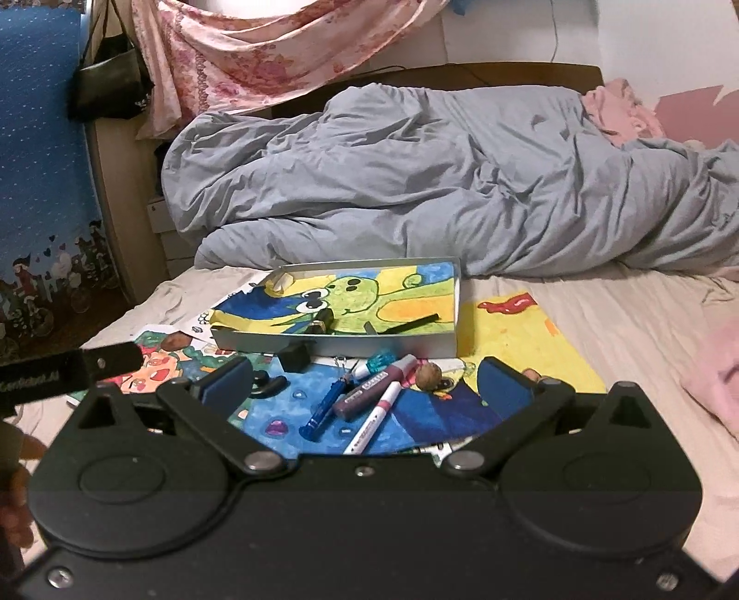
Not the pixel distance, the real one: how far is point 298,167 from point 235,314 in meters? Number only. 0.374
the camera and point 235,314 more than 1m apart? no
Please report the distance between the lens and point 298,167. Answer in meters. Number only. 0.721
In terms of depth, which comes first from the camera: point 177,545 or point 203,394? point 177,545
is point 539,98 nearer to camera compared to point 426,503 no
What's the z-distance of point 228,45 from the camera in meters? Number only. 1.009
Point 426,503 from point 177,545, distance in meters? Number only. 0.039
